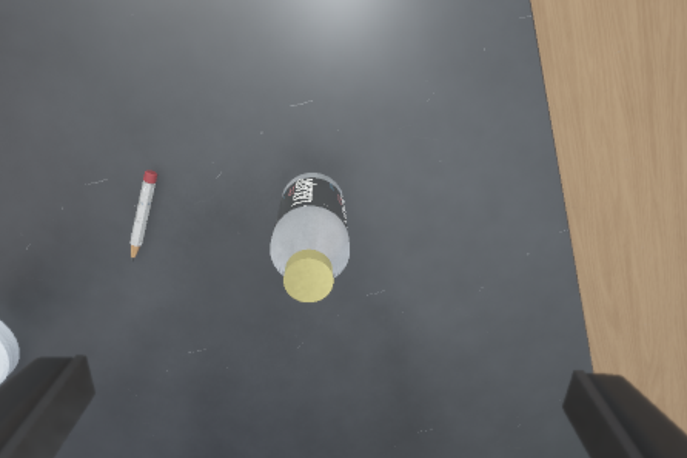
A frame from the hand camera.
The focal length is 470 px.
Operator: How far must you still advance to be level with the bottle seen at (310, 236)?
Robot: 20.3 centimeters
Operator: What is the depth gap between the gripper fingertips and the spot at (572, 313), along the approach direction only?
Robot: 32.5 centimeters
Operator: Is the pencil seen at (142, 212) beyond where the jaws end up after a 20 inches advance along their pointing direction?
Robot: nope
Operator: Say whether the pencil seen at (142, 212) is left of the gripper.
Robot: yep
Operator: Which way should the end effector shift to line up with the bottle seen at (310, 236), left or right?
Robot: left
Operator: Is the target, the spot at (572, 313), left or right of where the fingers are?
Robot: right
